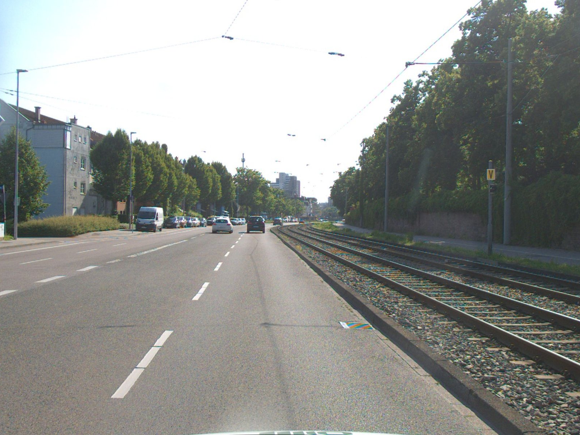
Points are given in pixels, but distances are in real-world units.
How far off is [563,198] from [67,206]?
176ft

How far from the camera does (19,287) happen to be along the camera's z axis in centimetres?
1224

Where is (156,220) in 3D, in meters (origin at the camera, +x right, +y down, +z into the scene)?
(-13.93, 0.28, 60.63)

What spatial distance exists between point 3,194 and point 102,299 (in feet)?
141

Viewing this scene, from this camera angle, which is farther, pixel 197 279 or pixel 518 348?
pixel 197 279

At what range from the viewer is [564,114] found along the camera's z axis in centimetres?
2900

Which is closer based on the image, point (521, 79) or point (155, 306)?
point (155, 306)

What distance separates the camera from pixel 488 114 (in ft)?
137

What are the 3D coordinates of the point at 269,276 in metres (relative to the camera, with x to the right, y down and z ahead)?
(-0.55, 1.49, 15.47)

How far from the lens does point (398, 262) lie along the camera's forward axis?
72.9ft

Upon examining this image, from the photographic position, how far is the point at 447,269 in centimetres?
1925

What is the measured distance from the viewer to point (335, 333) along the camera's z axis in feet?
26.1

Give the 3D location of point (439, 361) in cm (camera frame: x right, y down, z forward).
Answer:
(156, 143, 618)

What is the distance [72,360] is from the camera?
6.10 metres

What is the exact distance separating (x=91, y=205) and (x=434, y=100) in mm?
44695

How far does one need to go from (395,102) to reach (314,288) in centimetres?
5636

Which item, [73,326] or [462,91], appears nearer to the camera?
[73,326]

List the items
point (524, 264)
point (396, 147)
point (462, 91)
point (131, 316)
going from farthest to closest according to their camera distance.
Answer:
1. point (396, 147)
2. point (462, 91)
3. point (524, 264)
4. point (131, 316)

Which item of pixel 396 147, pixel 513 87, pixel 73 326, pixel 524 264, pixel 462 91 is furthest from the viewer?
pixel 396 147

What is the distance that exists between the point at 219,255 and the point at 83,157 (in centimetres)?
5102

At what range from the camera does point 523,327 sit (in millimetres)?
9125

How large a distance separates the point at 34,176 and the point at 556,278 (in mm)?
45664

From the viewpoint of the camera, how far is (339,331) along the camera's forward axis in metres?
8.07
